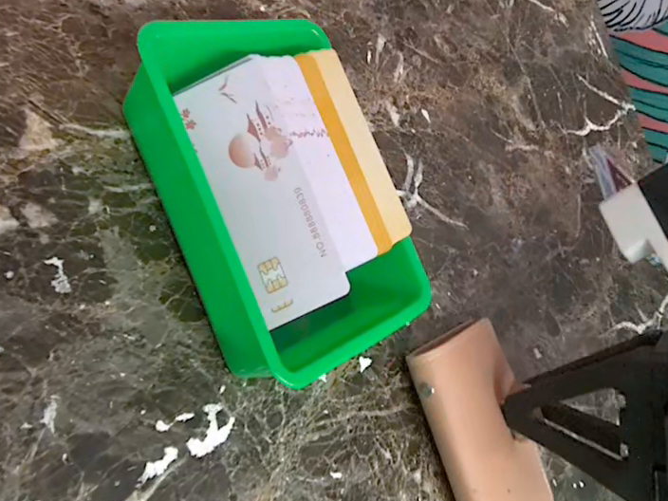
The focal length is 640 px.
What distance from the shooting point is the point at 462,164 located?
40.4cm

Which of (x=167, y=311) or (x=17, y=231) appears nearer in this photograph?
(x=17, y=231)

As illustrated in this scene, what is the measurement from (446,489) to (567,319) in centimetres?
17.3

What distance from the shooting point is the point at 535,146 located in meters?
0.475

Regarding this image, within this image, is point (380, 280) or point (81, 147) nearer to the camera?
point (81, 147)

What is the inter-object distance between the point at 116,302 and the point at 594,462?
0.220 metres

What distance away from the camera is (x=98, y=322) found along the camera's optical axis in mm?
229

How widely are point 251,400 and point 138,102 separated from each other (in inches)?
4.51

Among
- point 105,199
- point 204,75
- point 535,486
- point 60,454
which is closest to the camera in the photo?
point 60,454

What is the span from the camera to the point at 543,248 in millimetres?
437

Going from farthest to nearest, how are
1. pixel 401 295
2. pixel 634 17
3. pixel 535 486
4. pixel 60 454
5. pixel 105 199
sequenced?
1. pixel 634 17
2. pixel 535 486
3. pixel 401 295
4. pixel 105 199
5. pixel 60 454

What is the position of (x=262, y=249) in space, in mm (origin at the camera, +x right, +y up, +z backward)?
(-27, 1, -250)

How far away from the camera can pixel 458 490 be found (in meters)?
0.305

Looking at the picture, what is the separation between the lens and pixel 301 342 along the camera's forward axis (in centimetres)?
26.8

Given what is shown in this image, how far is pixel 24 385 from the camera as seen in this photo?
209 millimetres

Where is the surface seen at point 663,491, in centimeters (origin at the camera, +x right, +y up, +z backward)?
(14.3, -9.8, -26.6)

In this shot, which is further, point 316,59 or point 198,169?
point 316,59

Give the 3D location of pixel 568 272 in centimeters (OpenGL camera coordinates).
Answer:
(17.1, -1.5, -45.2)

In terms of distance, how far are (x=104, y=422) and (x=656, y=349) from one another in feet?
0.744

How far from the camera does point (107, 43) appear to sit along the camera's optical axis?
0.264 meters

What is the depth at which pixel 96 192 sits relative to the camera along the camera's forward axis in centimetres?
24.3

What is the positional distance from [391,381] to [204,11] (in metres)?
0.185

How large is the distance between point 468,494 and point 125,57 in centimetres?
23.8
